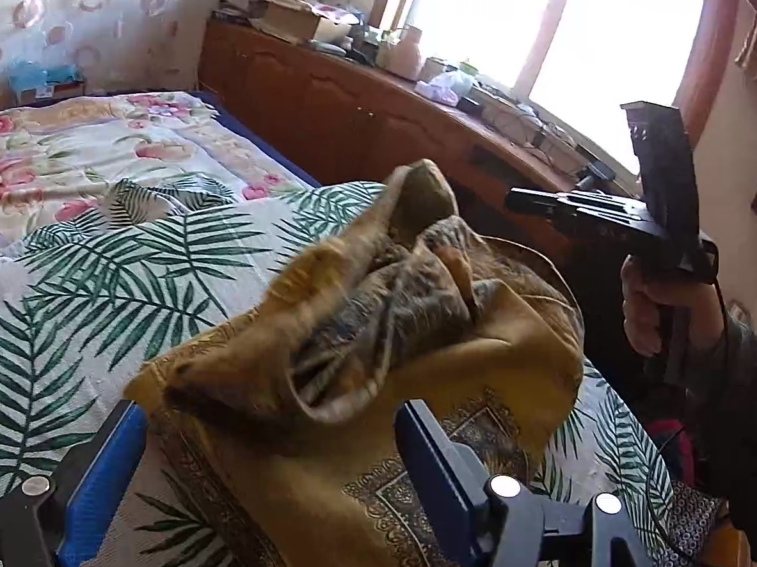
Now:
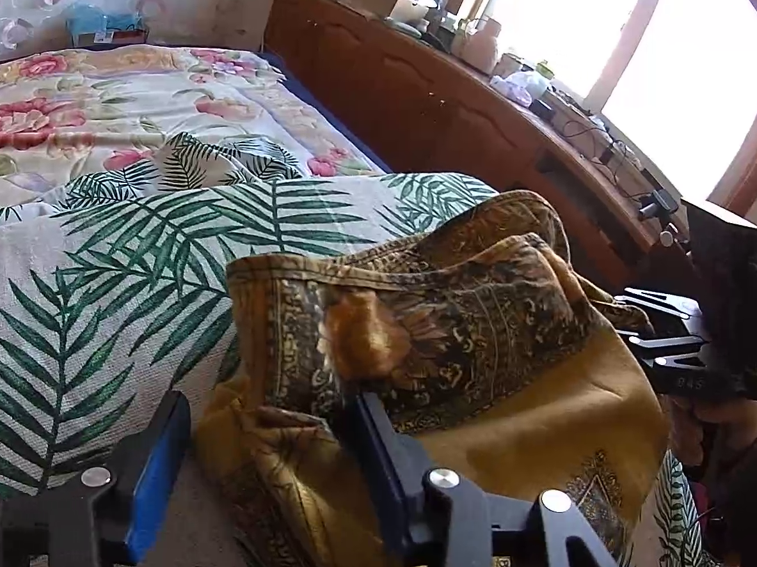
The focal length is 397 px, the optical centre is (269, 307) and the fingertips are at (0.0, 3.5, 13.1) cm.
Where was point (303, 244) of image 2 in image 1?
[208, 259]
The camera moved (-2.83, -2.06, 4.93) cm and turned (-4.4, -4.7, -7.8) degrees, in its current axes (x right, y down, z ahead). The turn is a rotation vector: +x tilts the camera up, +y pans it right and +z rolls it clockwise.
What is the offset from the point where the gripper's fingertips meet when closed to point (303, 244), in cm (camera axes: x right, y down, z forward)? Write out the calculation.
Match in image 1: (208, 259)
Lens distortion: small
Without the rotation = (208, 259) rotated by (4.4, 4.7, 7.8) degrees = (249, 223)
Parallax in x = 249 - 303 = -54 px
Pixels from centre = 249 - 269 = -20 px
Depth = (focal length * move right - pixels from centre * move ahead) / parallax = (397 * (-2.83) - (-20) * 4.93) / (-54) = (-1123.51 - (-98.6)) / (-54) = -1024.91 / (-54) = 19.0 cm
Right of the camera = (x - centre x) * depth / focal length = (303 - 269) * 19.0 / 397 = 1.6 cm
Down from the camera = (y - centre y) * depth / focal length = (244 - 307) * 19.0 / 397 = -3.0 cm
Offset = (right, down, depth) - fingertips = (1.6, -3.0, 19.0) - (0.0, 3.5, 13.1) = (1.6, -6.5, 5.9) cm
Between the fingers? no
